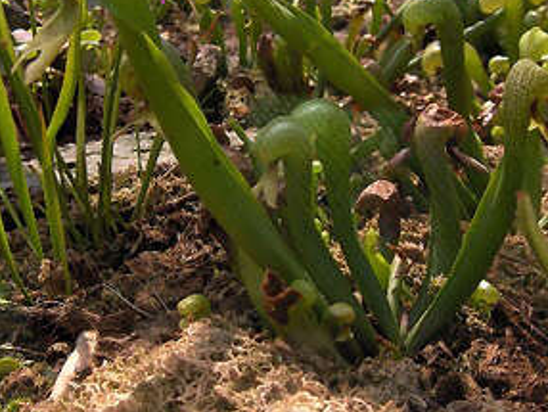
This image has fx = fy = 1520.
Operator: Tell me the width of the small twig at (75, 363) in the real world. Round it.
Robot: Somewhere near 1cm.
